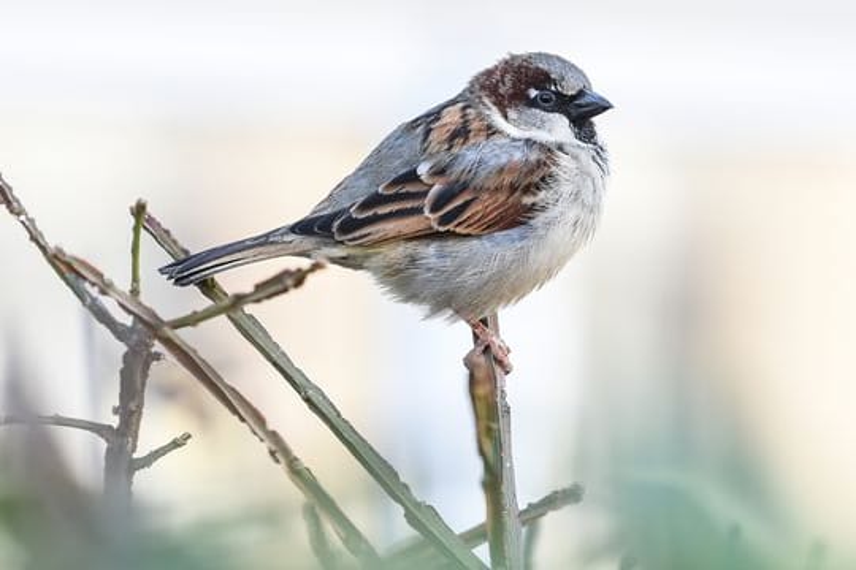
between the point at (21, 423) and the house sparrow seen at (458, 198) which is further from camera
house sparrow seen at (458, 198)
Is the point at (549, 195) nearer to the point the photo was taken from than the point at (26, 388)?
No
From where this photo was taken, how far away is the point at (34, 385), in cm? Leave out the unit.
30.7
